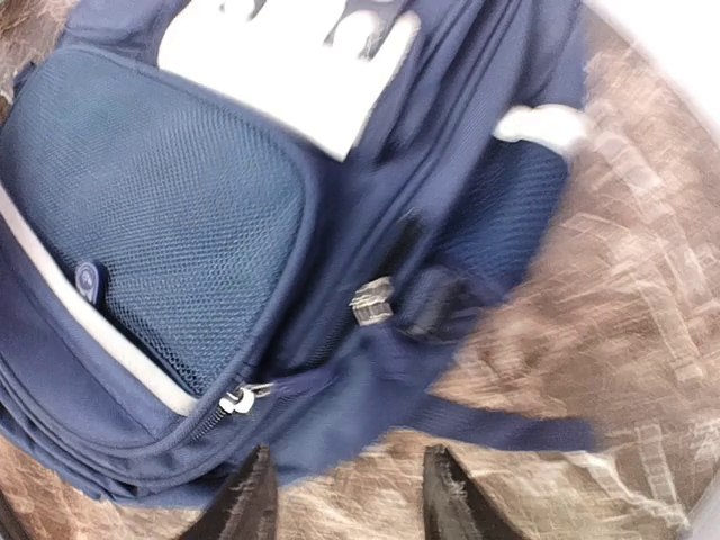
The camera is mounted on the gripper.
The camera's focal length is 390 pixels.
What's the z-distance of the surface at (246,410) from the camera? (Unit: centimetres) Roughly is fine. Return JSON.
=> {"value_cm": 14}
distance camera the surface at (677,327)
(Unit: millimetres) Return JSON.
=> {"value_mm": 215}
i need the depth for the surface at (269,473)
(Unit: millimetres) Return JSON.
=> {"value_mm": 86}
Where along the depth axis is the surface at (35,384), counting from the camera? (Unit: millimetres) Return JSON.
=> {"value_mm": 133}
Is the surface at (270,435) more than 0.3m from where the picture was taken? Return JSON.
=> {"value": false}
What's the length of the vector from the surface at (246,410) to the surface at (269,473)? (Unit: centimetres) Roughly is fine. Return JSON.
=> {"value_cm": 5}
